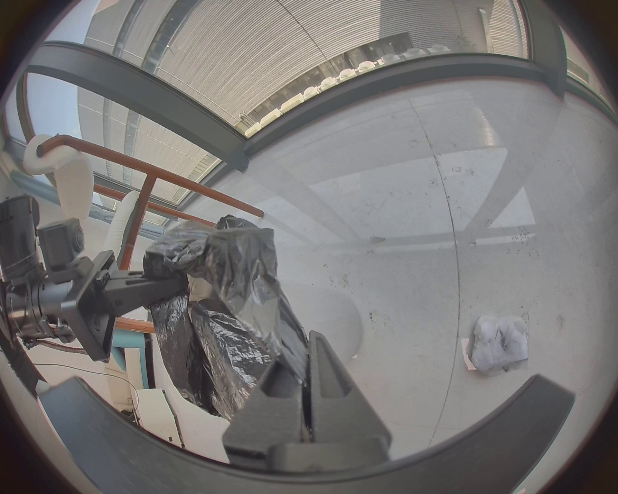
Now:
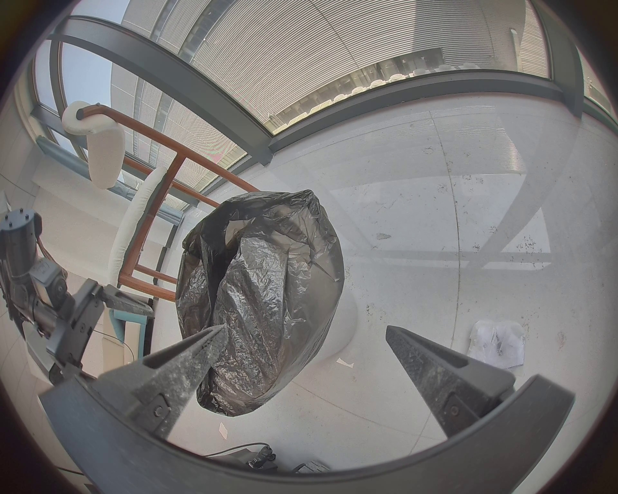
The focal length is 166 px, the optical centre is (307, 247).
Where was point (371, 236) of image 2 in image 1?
[365, 240]
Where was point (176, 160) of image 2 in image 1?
[147, 181]
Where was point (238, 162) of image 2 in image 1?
[213, 170]
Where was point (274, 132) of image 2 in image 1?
[248, 134]
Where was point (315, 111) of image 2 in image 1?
[288, 109]
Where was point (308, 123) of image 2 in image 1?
[282, 122]
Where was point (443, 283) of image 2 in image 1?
[443, 283]
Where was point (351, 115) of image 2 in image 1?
[327, 110]
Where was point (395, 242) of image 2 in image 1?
[391, 245]
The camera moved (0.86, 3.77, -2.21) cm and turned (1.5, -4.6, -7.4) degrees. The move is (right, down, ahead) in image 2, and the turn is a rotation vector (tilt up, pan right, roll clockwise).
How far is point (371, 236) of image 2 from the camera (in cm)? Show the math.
Same point in image 1: (365, 240)
Lens distortion: small
With the camera's turn undone = (365, 240) rotated by (-1.5, 4.6, 7.4) degrees = (381, 253)
Disparity in y = 253 - 236 = 17 px
Pixels from centre = 253 - 247 = 6 px
Depth = (focal length · move down - pixels from centre · move ahead) / disparity = (166 · 3.77 - 6 · (-2.21)) / 17 = (625.82 - (-13.26)) / 17 = 639.08 / 17 = 37.6 cm
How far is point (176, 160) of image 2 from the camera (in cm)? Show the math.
Same point in image 1: (147, 181)
Lens distortion: too large to triangulate
Depth by eye ≈ 35.9 cm
